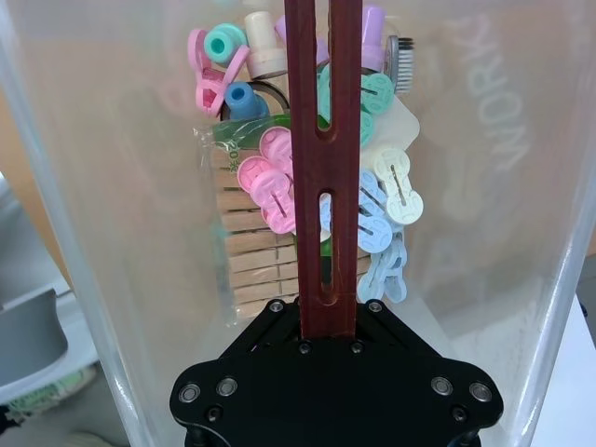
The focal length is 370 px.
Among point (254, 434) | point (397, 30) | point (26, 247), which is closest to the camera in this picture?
point (254, 434)

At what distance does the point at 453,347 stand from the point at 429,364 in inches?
12.38

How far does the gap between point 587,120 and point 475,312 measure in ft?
0.72

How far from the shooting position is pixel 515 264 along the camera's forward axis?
0.39 m

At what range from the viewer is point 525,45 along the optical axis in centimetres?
34.4

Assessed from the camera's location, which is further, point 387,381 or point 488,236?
point 488,236

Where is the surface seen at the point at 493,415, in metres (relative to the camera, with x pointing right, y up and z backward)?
(0.054, -0.053, -0.100)

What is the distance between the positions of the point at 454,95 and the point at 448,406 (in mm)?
327

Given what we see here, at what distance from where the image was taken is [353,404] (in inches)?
4.06

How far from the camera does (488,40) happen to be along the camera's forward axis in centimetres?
34.3

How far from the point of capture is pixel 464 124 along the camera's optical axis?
1.176 ft

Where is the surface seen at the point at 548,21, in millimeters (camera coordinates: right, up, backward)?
(236, 189, -340)

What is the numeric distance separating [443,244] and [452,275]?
3.6 centimetres

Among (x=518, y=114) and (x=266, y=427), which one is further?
(x=518, y=114)

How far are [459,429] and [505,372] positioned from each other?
334 mm

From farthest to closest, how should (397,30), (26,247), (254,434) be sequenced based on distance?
(26,247)
(397,30)
(254,434)

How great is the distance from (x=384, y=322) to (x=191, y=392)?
73 mm

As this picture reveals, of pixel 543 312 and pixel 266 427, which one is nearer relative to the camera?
pixel 266 427

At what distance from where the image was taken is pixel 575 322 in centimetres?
35.4

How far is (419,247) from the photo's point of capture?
1.255 feet

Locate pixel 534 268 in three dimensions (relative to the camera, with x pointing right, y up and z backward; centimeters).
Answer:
(25.3, -4.8, -38.6)

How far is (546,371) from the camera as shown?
0.35m

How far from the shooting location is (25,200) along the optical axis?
1.248 feet
